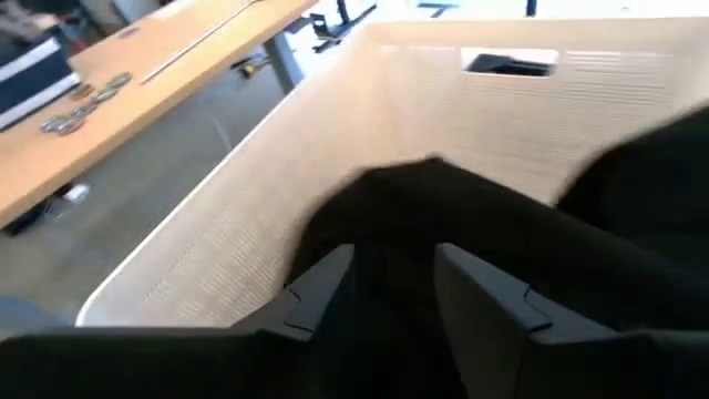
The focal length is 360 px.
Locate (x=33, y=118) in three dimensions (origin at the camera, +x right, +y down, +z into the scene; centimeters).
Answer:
(-81.9, -21.7, 89.8)

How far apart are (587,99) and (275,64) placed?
133.2 centimetres

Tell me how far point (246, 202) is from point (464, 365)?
0.225 metres

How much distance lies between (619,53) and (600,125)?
64mm

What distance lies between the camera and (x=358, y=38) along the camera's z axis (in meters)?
0.372

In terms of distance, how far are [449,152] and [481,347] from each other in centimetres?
39.2

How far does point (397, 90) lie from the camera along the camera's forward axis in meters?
0.426

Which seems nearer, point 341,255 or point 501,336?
point 501,336

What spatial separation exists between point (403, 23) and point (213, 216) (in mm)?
277

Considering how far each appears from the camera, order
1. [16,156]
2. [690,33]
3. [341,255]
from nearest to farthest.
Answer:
1. [341,255]
2. [690,33]
3. [16,156]

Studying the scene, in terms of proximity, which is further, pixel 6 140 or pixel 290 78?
pixel 290 78

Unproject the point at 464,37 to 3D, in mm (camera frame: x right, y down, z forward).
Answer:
(105, -163, 349)

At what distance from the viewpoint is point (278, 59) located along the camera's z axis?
1410mm

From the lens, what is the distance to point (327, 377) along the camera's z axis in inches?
2.83

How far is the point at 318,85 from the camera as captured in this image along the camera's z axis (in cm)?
33.6

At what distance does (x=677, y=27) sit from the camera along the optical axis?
0.255 meters

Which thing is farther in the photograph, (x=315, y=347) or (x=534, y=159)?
(x=534, y=159)

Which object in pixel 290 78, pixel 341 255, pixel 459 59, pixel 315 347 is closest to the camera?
pixel 315 347

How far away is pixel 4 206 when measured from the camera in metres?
0.658

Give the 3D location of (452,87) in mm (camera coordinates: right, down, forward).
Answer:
(103, -127, 390)

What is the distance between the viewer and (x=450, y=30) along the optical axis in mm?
353

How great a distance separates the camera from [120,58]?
3.470 ft

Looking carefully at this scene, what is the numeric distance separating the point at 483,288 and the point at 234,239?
228 millimetres
